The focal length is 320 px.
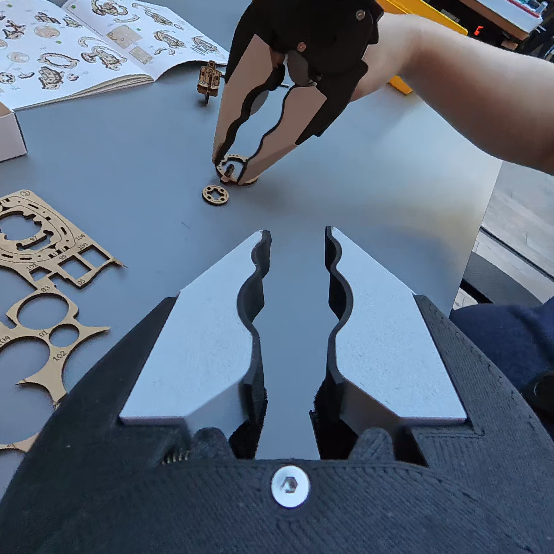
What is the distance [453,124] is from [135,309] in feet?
1.146

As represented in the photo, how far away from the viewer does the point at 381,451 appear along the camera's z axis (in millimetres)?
58

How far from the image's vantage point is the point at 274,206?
0.294 metres

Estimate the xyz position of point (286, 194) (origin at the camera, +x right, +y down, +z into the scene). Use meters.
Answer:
(0.011, -0.081, 0.308)

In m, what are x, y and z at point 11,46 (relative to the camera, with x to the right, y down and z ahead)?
(-0.233, -0.205, 0.294)

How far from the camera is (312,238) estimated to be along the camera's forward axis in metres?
0.286

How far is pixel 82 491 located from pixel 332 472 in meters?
0.041

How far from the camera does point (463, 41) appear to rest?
270mm

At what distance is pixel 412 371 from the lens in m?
0.072

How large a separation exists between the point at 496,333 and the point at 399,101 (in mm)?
453

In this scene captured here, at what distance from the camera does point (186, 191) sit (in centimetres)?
26.9

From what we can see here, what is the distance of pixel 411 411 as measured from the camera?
6.4 centimetres

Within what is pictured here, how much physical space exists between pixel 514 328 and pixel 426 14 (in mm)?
702

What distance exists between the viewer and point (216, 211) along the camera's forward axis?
0.880ft

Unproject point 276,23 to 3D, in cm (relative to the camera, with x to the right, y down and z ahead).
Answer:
(0.0, -17.5, 21.4)

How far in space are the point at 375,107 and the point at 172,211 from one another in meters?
0.399

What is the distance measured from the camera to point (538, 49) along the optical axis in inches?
87.80
